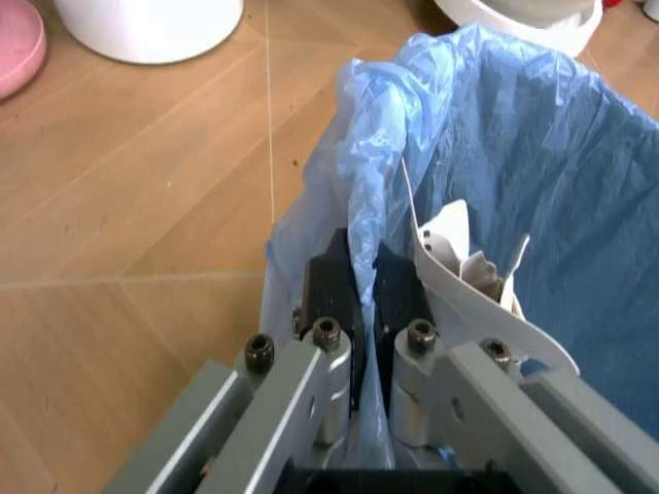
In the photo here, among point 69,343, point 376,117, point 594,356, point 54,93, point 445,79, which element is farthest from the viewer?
point 54,93

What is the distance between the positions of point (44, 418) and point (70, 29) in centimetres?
49.4

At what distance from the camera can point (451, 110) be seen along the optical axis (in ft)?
0.528

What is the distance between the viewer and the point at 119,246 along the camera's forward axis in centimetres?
46.1

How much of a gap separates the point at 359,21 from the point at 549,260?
67.9cm

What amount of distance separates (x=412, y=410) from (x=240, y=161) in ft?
1.664

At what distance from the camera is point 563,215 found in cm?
19.2

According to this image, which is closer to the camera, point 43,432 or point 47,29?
point 43,432

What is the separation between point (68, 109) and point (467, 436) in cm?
66.5

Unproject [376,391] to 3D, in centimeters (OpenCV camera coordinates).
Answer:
(1.4, 3.1, 9.6)

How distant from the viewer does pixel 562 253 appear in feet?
0.656

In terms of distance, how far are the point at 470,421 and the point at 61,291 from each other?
1.682 ft

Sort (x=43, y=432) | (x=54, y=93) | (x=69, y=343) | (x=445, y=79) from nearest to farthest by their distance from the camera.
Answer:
(x=445, y=79)
(x=43, y=432)
(x=69, y=343)
(x=54, y=93)

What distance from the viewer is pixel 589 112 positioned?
165mm

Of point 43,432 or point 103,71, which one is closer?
point 43,432

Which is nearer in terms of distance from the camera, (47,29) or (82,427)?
(82,427)

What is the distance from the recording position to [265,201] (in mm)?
525

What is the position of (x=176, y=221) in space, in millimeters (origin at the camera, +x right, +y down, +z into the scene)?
(-219, -31, 488)

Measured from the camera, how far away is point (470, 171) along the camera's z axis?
183mm

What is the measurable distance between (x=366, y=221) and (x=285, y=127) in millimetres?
513

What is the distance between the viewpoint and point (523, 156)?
7.06 inches

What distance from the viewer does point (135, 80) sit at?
0.573 m

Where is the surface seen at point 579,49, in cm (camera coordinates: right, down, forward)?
(52.5, -31.1, 68.7)
